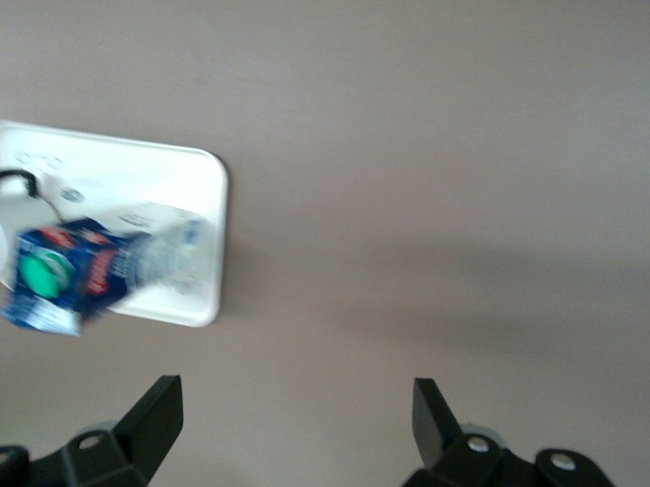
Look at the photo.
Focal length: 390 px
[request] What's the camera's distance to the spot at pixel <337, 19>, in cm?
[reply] 40.9
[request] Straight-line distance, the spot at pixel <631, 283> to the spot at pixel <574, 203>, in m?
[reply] 0.112
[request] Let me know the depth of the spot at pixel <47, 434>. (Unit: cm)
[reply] 58.0
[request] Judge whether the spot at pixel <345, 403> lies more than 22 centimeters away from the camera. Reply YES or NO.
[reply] YES.
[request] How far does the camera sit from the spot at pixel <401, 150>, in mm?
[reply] 429
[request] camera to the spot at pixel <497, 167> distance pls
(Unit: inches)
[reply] 16.5
